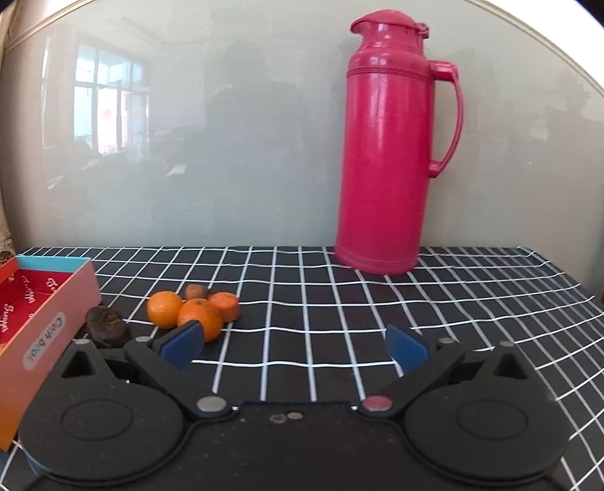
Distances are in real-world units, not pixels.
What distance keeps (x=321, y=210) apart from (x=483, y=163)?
34.2cm

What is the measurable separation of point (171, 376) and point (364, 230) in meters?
0.343

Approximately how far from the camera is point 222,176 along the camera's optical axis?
17.32 inches

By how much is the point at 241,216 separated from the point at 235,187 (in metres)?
0.051

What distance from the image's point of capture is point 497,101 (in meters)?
0.386

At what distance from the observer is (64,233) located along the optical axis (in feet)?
1.493

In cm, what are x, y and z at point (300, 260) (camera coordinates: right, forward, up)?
(0.6, 41.3, -0.6)

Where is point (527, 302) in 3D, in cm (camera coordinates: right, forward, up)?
(34.0, 30.4, -6.7)

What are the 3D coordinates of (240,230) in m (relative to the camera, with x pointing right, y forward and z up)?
(-0.096, 0.476, 0.046)

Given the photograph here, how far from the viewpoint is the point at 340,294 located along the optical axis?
1.091 feet

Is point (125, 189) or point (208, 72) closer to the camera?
point (208, 72)

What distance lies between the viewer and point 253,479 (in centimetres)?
3.6

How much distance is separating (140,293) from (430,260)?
0.436 m

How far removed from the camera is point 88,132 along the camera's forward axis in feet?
1.258

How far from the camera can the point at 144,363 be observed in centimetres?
6.9

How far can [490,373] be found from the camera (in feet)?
0.197

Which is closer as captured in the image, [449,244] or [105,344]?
[105,344]

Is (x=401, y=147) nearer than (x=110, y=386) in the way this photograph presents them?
No

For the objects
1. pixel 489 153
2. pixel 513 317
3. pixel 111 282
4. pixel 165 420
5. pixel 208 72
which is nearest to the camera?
pixel 165 420

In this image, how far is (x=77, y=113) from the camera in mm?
364

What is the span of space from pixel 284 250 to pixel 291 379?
0.254 meters

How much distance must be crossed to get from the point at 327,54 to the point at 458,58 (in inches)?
9.93

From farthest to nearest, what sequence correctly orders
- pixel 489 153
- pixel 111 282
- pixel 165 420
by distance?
pixel 489 153 → pixel 111 282 → pixel 165 420
